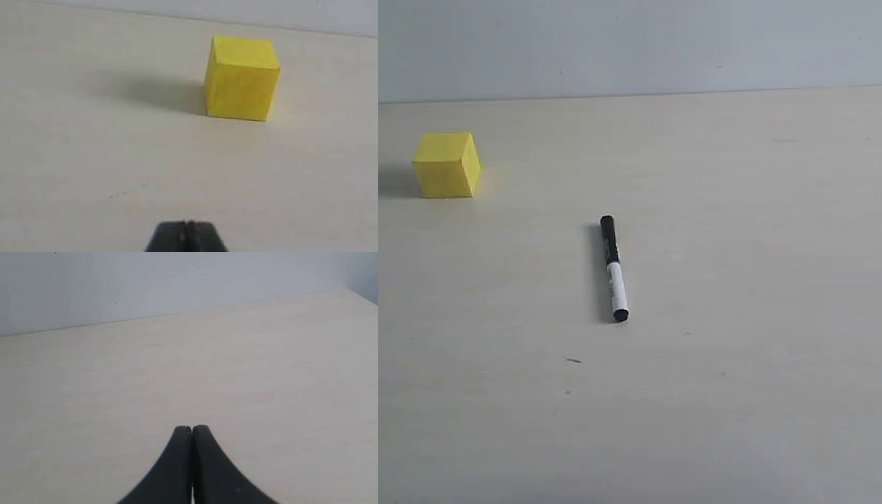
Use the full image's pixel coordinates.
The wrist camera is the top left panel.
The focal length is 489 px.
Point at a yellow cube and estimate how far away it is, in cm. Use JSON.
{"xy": [242, 78], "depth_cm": 44.7}
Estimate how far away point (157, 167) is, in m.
0.407
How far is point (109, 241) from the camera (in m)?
0.340
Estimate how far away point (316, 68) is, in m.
0.579
